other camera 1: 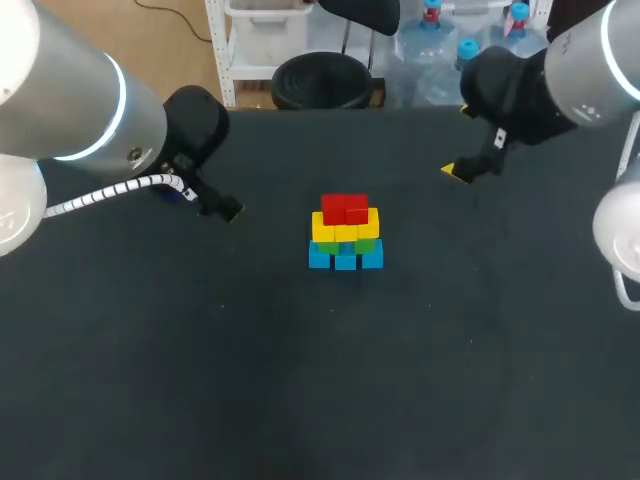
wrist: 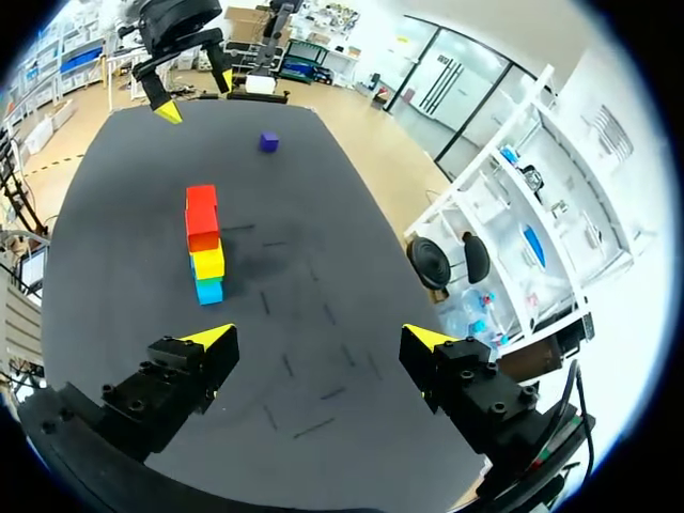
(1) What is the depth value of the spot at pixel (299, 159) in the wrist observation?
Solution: 0.480m
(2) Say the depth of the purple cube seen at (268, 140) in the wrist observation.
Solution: 0.433m
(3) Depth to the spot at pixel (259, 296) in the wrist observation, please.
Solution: 0.287m
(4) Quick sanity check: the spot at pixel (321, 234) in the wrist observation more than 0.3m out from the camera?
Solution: Yes
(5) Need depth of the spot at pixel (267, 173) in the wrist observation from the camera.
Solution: 0.417m
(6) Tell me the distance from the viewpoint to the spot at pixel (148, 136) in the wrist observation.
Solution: 0.345m
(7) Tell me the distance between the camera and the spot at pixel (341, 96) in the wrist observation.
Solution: 2.949m
